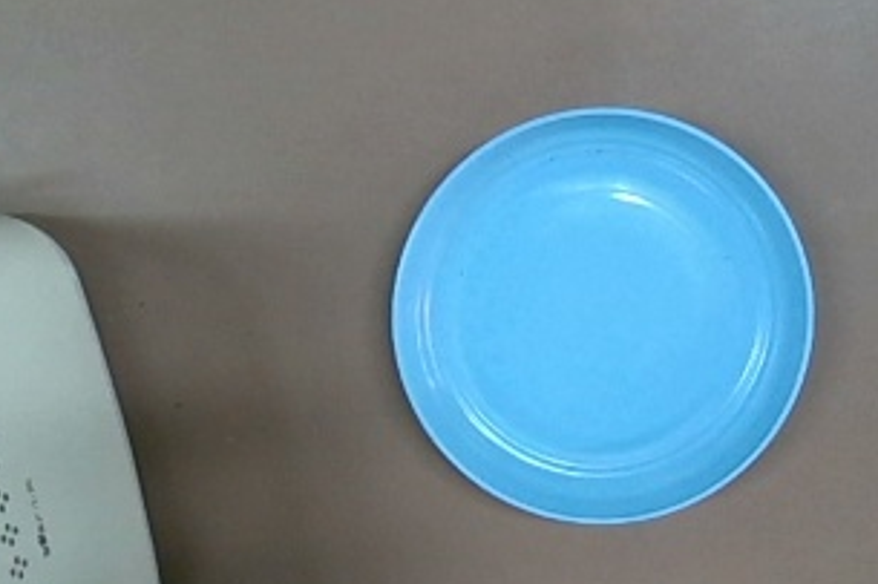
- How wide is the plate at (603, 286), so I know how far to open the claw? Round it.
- 0.20 meters.
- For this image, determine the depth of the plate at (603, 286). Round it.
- 0.54 meters.
